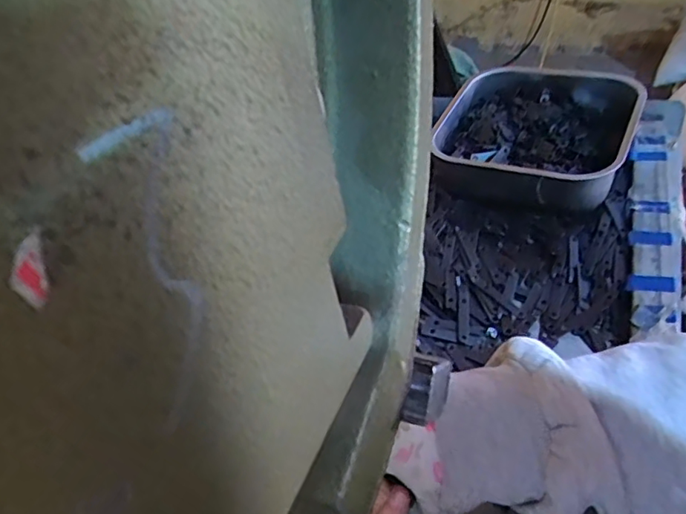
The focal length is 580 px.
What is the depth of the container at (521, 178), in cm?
58.8
